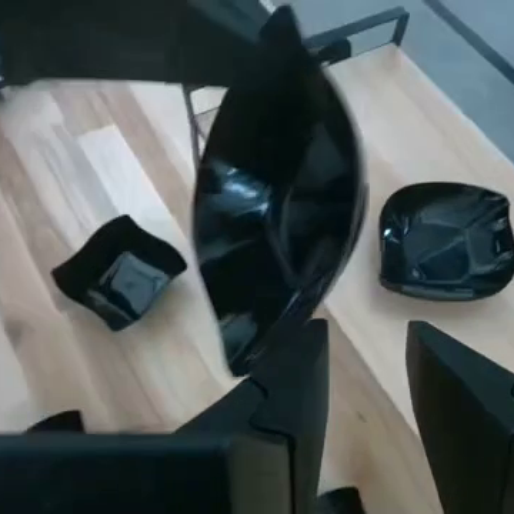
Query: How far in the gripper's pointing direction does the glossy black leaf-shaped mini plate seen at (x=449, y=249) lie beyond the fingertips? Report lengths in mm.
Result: The glossy black leaf-shaped mini plate seen at (x=449, y=249) is 176 mm ahead.
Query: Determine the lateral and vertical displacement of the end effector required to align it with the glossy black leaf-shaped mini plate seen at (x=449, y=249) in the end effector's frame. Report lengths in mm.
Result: The in-plane displacement from the gripper axis to the glossy black leaf-shaped mini plate seen at (x=449, y=249) amounts to 67 mm to the right and 40 mm down.
